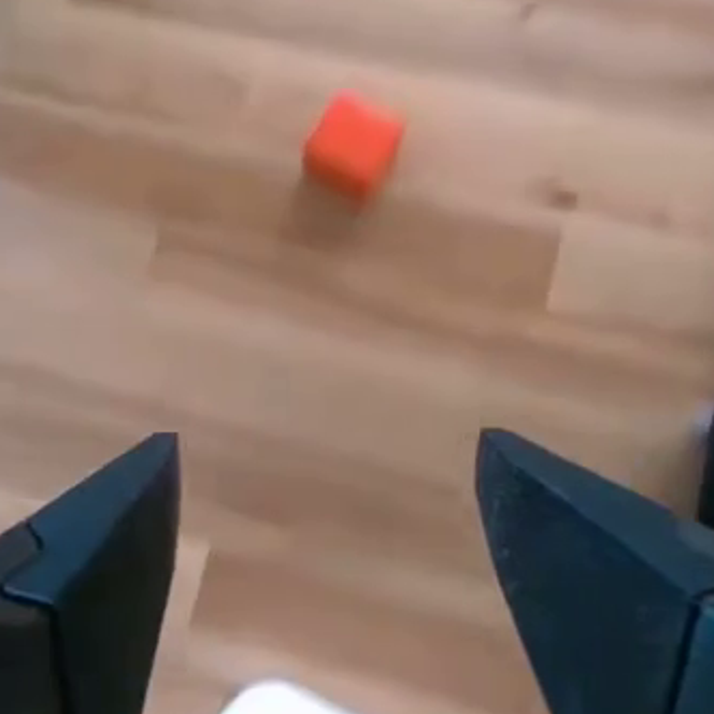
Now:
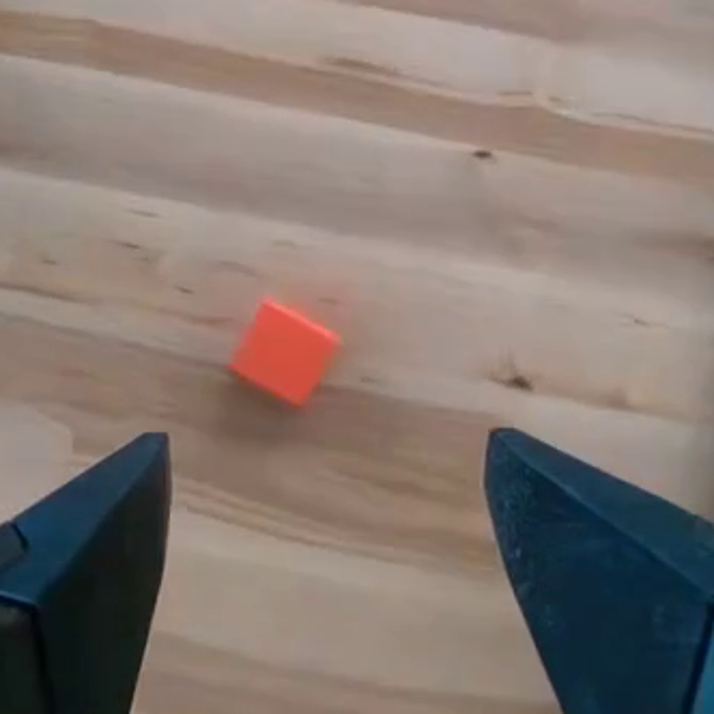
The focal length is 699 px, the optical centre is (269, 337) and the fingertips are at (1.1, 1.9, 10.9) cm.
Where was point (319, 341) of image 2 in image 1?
[384, 127]
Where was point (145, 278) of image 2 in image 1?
[235, 102]
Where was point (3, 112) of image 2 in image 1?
out of view
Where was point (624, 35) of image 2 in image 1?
out of view
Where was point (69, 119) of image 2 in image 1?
out of view
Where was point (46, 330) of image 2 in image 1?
[143, 145]
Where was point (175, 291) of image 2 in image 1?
[260, 112]
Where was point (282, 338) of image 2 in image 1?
[350, 123]
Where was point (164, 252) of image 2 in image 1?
[253, 82]
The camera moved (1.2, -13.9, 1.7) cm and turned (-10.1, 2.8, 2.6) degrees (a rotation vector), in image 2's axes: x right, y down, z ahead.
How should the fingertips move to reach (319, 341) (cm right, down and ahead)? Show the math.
Match in image 1: (384, 127)
Lens distortion: small
With the camera's turn undone = (384, 127) rotated by (10.1, -2.8, -2.6) degrees = (343, -19)
Disparity in y = -19 − 341 = -360 px
Pixels from centre = -19 − 337 = -356 px
Depth = (focal length × move down − pixels from centre × move ahead) / disparity = (699 × (-13.9) − (-356) × 1.7) / (-360) = (-9716.1 − (-605.2)) / (-360) = -9110.9 / (-360) = 25.3 cm
Right of the camera = (x − centre x) × depth / focal length = (319 − 269) × 25.3 / 699 = 1.8 cm
Down from the camera = (y − centre y) × depth / focal length = (341 − 337) × 25.3 / 699 = 0.1 cm
From the fingertips = (right, down, depth) − fingertips = (1.8, 0.1, 25.3) − (1.1, 1.9, 10.9) = (0.7, -1.8, 14.4) cm
Between the fingers? no
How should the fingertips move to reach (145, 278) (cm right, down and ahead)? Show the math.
Match in image 1: (235, 102)
Lens distortion: small
With the camera's turn undone = (235, 102) rotated by (10.1, -2.8, -2.6) degrees = (182, -44)
Disparity in y = -44 − 278 = -322 px
Pixels from centre = -44 − 337 = -381 px
Depth = (focal length × move down − pixels from centre × move ahead) / disparity = (699 × (-13.9) − (-381) × 1.7) / (-322) = (-9716.1 − (-647.7)) / (-322) = -9068.4 / (-322) = 28.2 cm
Right of the camera = (x − centre x) × depth / focal length = (145 − 269) × 28.2 / 699 = -5.0 cm
Down from the camera = (y − centre y) × depth / focal length = (278 − 337) × 28.2 / 699 = -2.4 cm
From the fingertips = (right, down, depth) − fingertips = (-5.0, -2.4, 28.2) − (1.1, 1.9, 10.9) = (-6.1, -4.3, 17.3) cm
Between the fingers? no
